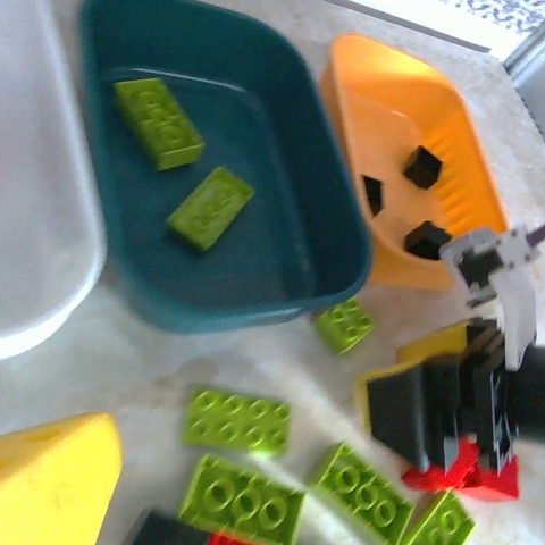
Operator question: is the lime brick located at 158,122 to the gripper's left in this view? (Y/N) Y
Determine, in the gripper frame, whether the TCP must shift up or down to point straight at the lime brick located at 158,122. Move the gripper up.
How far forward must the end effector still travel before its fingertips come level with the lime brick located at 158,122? 10.2 in along the approach axis.
